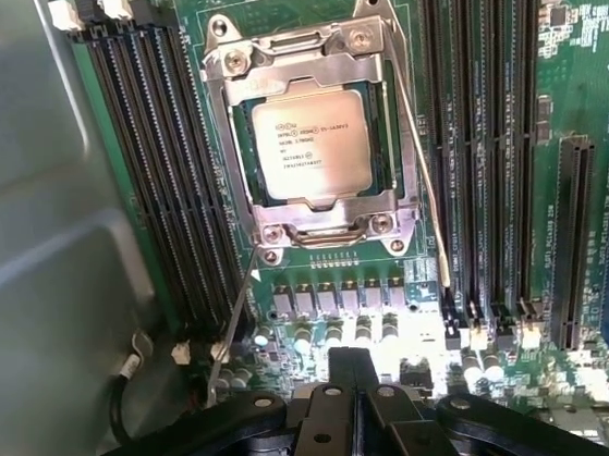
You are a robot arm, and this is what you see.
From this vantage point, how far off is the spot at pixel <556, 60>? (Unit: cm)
Approximately 14.5 cm.
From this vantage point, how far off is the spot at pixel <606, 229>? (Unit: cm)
Approximately 16.4 cm.
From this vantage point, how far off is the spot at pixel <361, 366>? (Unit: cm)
Approximately 13.1 cm.
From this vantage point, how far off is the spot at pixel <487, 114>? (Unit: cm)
Approximately 15.3 cm.
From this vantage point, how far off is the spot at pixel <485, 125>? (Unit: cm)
Approximately 15.4 cm.
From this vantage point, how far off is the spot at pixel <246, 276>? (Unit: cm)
Approximately 17.7 cm.
